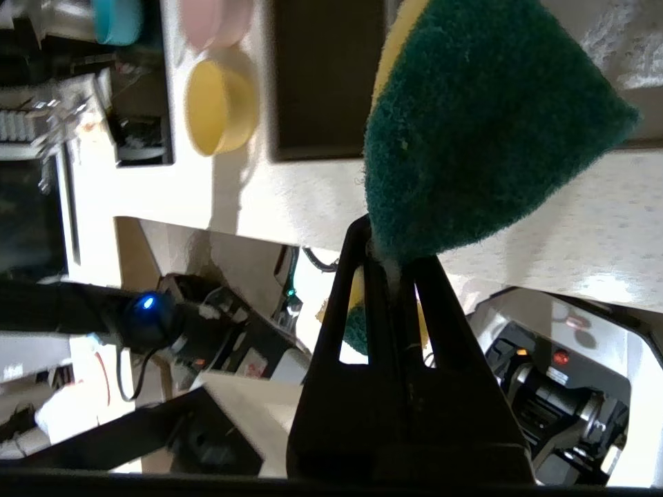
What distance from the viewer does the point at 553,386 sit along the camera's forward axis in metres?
0.971

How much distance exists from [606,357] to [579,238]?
27.54 inches

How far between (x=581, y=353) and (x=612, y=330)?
0.085 m

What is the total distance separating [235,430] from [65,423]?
1551mm

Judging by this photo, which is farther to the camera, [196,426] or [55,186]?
[55,186]

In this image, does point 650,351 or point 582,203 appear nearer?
point 582,203

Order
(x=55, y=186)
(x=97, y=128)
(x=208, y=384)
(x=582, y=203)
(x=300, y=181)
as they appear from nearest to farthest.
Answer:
1. (x=582, y=203)
2. (x=208, y=384)
3. (x=300, y=181)
4. (x=97, y=128)
5. (x=55, y=186)

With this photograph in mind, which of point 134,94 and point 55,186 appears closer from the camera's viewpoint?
point 134,94

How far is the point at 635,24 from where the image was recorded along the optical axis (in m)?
0.435

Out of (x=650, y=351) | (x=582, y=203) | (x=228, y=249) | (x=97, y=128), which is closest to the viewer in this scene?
(x=582, y=203)

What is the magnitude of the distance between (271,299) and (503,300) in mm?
1382

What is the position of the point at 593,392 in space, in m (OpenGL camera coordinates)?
(0.562, -0.309, -0.931)

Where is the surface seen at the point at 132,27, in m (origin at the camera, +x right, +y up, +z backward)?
(-0.353, 0.392, -0.792)

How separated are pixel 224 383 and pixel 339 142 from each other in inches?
15.73

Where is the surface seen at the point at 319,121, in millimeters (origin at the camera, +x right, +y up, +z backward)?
(-17, 179, -629)

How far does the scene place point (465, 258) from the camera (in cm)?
37.4

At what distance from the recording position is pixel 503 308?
3.305 feet

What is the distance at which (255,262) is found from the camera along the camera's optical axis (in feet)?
7.468

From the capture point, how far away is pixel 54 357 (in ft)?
5.590

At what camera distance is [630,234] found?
0.277m

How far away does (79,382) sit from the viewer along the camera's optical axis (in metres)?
1.600

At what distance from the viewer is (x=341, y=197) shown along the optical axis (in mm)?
479

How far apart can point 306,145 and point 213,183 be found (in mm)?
170
